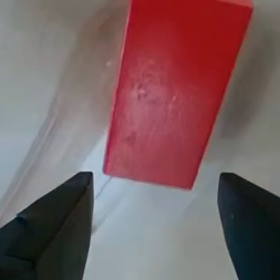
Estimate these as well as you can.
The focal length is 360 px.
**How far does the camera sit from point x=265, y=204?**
I'd say 8.4 centimetres.

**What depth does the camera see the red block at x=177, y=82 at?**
9.5 centimetres, roughly.

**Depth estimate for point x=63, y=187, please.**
That's 9.2 centimetres.

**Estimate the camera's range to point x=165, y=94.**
It's 9.8 centimetres away.

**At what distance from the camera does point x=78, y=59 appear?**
About 11.0 centimetres.

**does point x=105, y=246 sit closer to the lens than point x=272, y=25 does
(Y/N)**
N.

